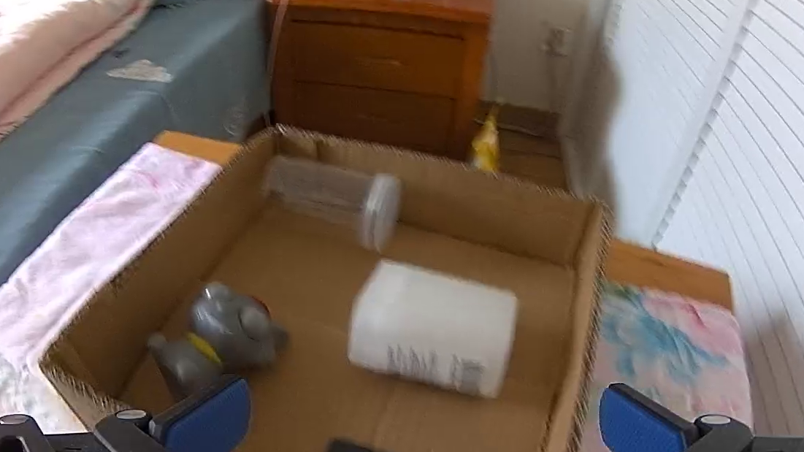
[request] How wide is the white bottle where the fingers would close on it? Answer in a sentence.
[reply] From the image, the width of the white bottle is estimated at 87 mm.
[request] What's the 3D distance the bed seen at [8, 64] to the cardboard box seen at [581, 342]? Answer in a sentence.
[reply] From the bed to the cardboard box it is 886 mm.
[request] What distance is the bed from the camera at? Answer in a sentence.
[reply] Along the camera's viewing axis, the bed is 625 mm out.
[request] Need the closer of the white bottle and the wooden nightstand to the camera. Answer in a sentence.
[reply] Between the white bottle and the wooden nightstand, the lens is nearest to the white bottle.
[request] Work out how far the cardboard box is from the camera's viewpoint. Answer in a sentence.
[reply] The camera sees the cardboard box at a depth of 277 mm.
